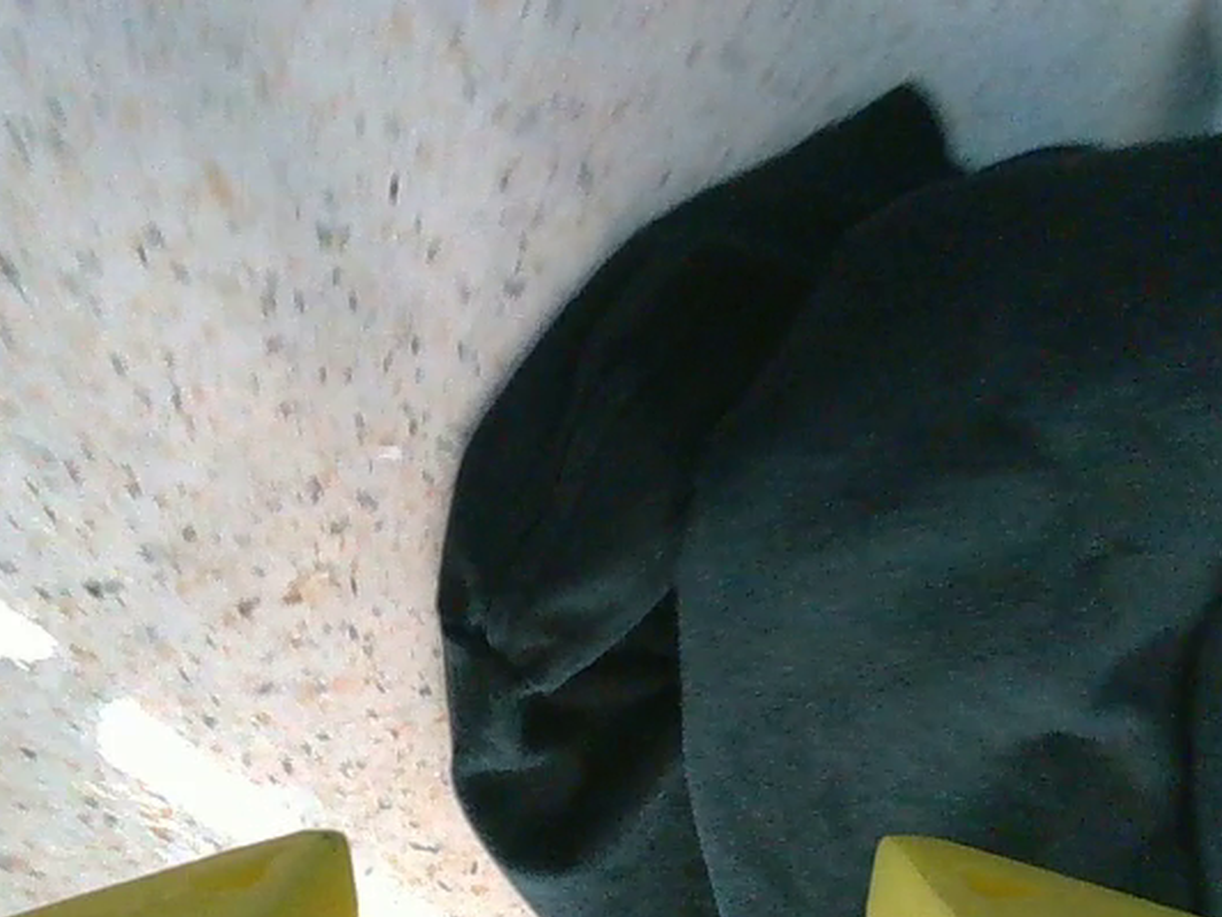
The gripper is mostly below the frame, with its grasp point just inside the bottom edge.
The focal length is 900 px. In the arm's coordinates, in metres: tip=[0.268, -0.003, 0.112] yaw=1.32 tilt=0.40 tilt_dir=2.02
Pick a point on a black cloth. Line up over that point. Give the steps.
Black cloth: pixel (899, 504)
Going straight down, the gripper lands at: (484, 643)
Offset right in the image: about 0.064 m
Offset up in the image: about 0.029 m
Image right, in the arm's axes = (cos(yaw), sin(yaw)) = (cos(1.32), sin(1.32)) = (0.248, 0.969)
Image up, in the arm's axes = (-sin(yaw), cos(yaw)) = (-0.969, 0.248)
Move = offset right * image right + offset up * image up = 0.064 * (0.248, 0.969) + 0.029 * (-0.969, 0.248) = (-0.012, 0.069) m
Target = tip + move = (0.268, -0.003) + (-0.012, 0.069) = (0.256, 0.066) m
Distance to move = sqrt((-0.012)^2 + 0.069^2) = 0.070 m
Lined up before the move (within 0.02 m)? 0.070 >= 0.02, so no
